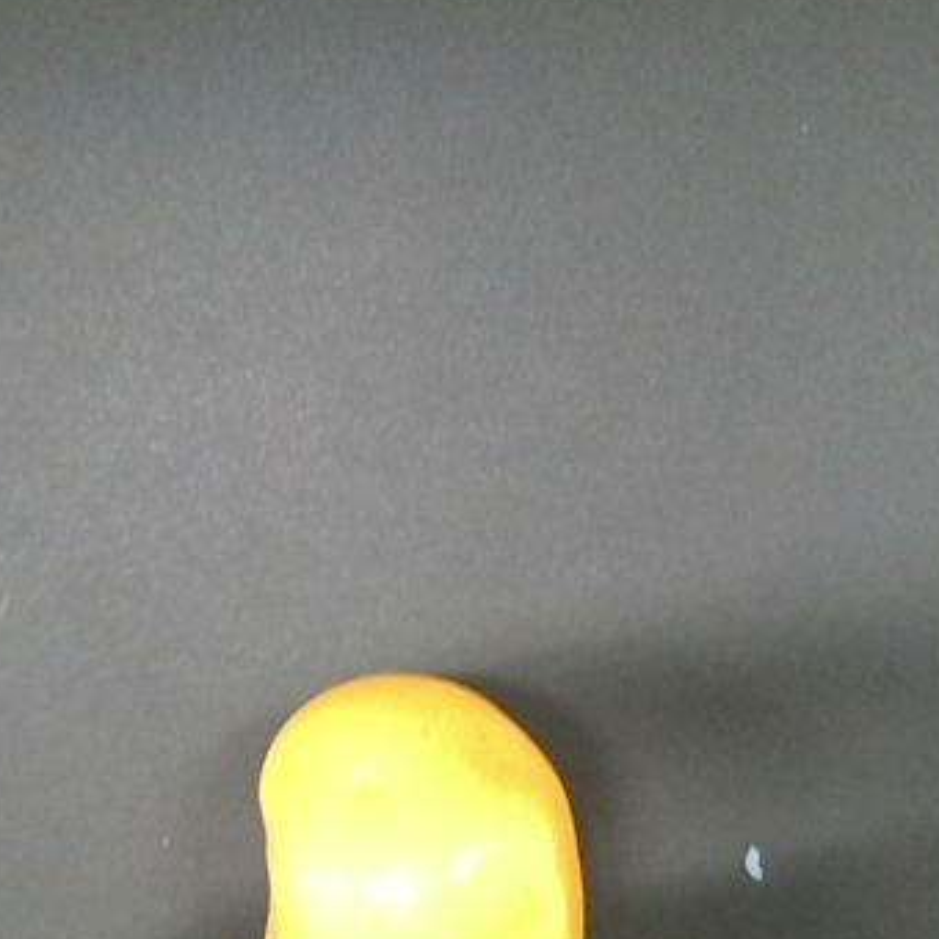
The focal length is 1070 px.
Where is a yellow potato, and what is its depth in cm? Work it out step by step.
Position in the image: (426, 871)
Edge pixels: (269, 927), (581, 927)
Size in pixels = 581 - 269 = 312 px
True size ≈ 5.7 cm
Depth = focal length · true size / size in pixels = 1070 · 5.7 / 312 = 19.5 cm
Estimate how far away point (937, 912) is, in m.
0.225
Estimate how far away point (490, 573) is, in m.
0.226
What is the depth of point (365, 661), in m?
0.229
